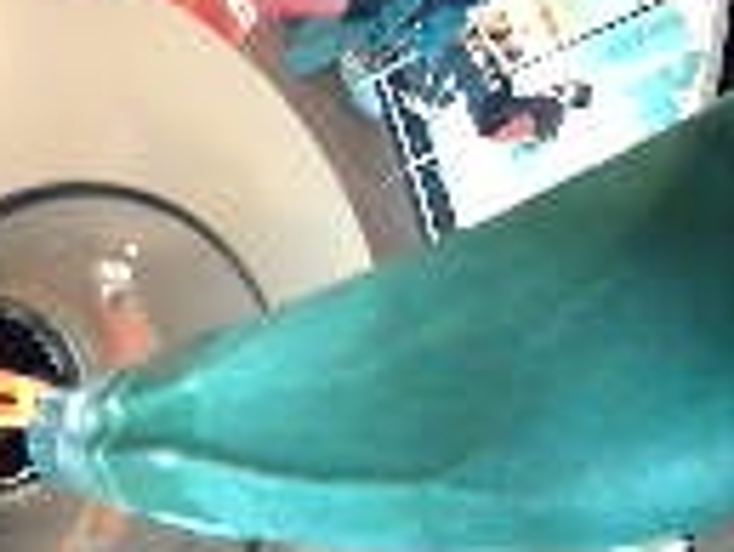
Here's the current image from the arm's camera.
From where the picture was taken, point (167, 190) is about 408 millimeters away.
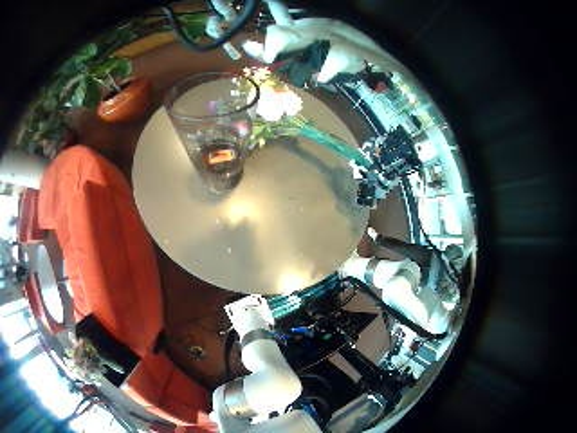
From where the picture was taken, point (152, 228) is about 345 millimeters away.
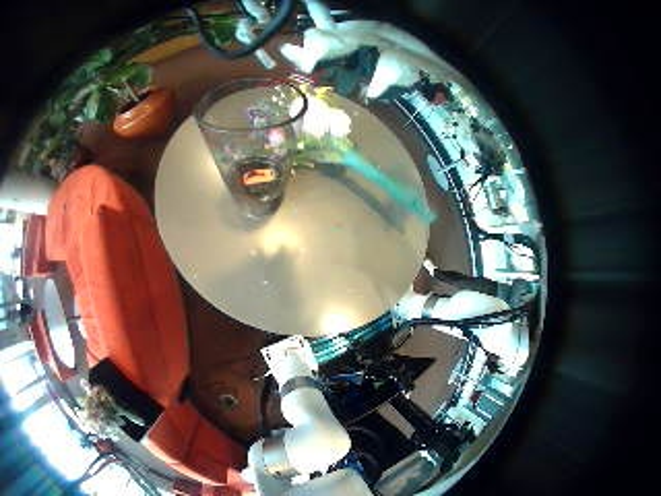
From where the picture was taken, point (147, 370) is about 541 millimeters away.
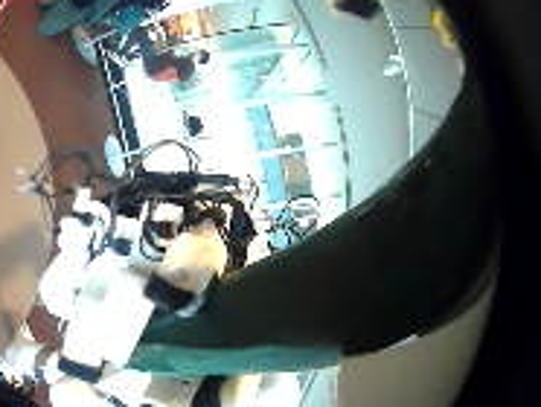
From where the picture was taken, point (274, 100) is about 4326 millimeters away.
